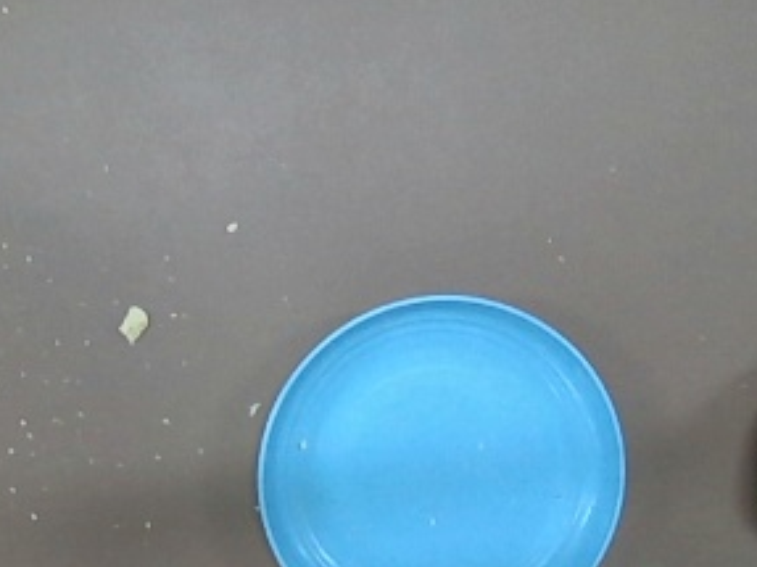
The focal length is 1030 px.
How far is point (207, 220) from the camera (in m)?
0.56
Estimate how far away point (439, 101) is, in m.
0.55
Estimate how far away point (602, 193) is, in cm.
55.3
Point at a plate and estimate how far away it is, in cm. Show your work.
Position in the image: (439, 441)
Edge pixels: (259, 474), (623, 474)
Span in pixels = 623 − 259 = 364 px
Real span ≈ 19.9 cm
Distance from the camera = focal length × real span ÷ span in pixels = 1030 × 19.9 ÷ 364 = 56.3 cm
